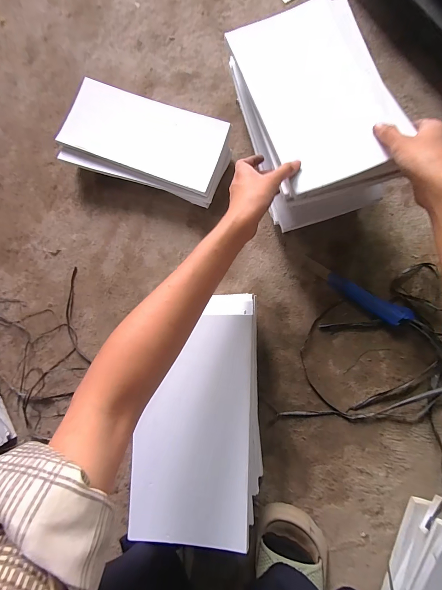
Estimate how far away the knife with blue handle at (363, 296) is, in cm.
43.6
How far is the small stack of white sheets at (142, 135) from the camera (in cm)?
48.0
